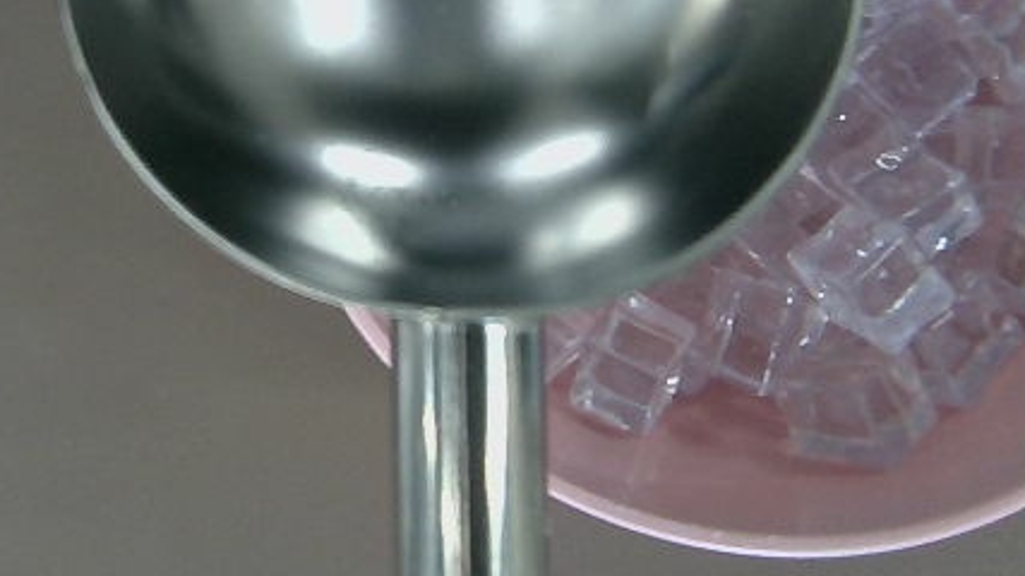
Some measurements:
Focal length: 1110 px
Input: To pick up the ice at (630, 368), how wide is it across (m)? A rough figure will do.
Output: That'd be about 0.02 metres.
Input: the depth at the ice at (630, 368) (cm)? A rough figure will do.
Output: Roughly 26 centimetres.
